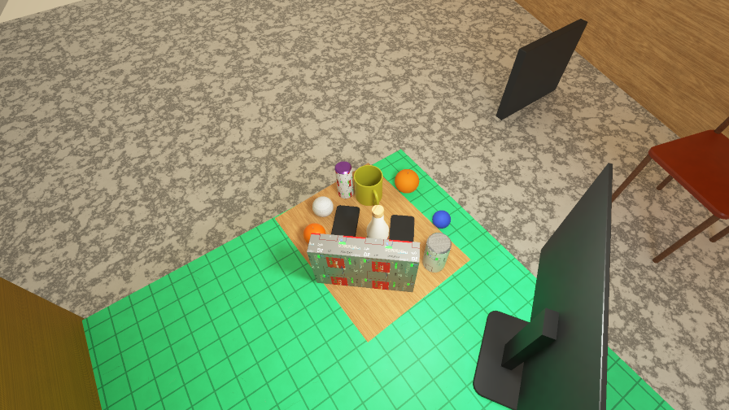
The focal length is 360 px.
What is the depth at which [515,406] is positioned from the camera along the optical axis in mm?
838

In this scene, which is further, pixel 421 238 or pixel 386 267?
pixel 421 238

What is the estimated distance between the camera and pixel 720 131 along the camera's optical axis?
5.866 feet

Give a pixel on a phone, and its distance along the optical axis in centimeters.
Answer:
[346, 220], 114.9 centimeters

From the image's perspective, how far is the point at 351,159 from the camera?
2384 millimetres

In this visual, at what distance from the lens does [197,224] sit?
2116mm

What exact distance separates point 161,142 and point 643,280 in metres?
3.038

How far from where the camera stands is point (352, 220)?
1148mm

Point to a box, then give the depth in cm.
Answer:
[364, 262], 89.5 cm

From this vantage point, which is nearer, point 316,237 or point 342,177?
point 316,237

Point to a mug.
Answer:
(368, 179)

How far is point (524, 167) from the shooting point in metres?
2.310

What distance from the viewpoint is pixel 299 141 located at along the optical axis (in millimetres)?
2498

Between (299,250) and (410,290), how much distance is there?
35.6 cm

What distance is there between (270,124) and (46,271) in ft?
5.076

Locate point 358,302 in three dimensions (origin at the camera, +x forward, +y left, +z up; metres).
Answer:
(1.001, 0.017, -0.270)

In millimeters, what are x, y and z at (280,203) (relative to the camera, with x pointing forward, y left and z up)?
(2190, 511, 7)

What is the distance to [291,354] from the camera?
927 millimetres

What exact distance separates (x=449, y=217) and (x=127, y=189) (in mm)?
2125

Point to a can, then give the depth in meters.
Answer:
(436, 252), 0.951 meters

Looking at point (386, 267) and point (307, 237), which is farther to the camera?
point (307, 237)
